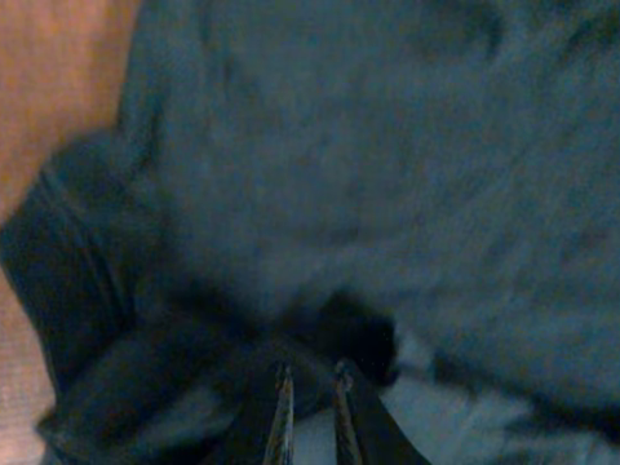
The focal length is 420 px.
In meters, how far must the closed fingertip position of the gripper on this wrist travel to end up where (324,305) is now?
0.037

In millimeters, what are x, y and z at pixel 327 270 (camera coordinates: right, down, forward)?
(5, 12, 131)

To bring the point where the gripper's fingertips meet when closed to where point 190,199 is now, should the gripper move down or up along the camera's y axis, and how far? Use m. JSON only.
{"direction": "up", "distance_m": 0.044}

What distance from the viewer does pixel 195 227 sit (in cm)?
12.6

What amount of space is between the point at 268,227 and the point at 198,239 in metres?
0.021

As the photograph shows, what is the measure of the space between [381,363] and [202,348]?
5.4cm

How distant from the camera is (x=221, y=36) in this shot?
0.132 metres

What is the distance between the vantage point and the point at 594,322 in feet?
0.472

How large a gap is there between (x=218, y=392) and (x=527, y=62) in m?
0.153

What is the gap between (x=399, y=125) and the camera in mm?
142

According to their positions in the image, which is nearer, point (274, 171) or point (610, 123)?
point (274, 171)

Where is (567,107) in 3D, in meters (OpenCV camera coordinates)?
(0.095, -0.046, 0.152)

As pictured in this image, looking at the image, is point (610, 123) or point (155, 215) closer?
point (155, 215)

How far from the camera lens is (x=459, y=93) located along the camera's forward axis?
0.481 ft

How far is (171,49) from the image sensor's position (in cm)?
12.8

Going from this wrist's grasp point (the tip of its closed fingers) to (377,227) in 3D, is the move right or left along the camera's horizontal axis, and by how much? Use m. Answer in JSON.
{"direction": "right", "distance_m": 0.021}

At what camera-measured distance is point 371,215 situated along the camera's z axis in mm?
136

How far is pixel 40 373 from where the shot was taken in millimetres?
117

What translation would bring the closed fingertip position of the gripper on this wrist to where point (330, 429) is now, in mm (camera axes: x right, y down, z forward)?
(5, 24, 28)

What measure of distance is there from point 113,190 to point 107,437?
0.068 meters

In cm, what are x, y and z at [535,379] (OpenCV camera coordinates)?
(7.6, 4.9, 13.9)

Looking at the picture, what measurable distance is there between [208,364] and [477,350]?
0.281 feet

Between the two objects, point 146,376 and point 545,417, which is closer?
point 146,376

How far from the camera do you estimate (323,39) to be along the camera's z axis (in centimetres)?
13.9

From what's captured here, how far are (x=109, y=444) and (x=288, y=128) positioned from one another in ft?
0.344
